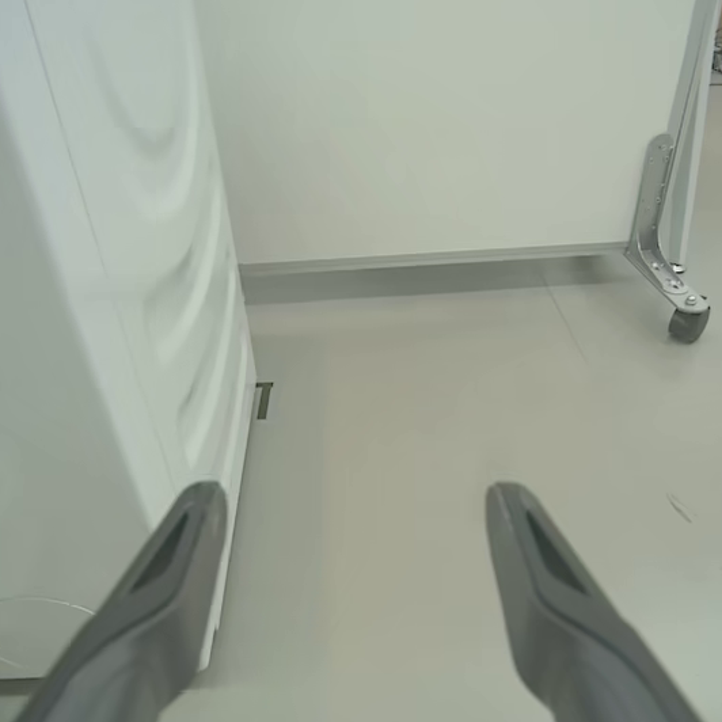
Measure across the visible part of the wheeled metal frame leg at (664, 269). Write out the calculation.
True span ≈ 24.7 cm
Opposite edges: (643, 167), (680, 341)
Apparent span = √((680 − 643)² + (341 − 167)²) = 178 px
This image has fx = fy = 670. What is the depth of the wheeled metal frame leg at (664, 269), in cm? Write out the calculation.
Distance = focal length × true span / apparent span = 670 × 24.7 / 178 = 93.0 cm
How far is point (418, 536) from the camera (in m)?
0.66
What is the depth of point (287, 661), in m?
0.56
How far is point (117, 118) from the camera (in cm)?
38.1
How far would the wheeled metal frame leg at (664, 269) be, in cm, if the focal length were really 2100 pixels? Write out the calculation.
Distance = focal length × true span / apparent span = 2100 × 24.7 / 178 = 291.4 cm
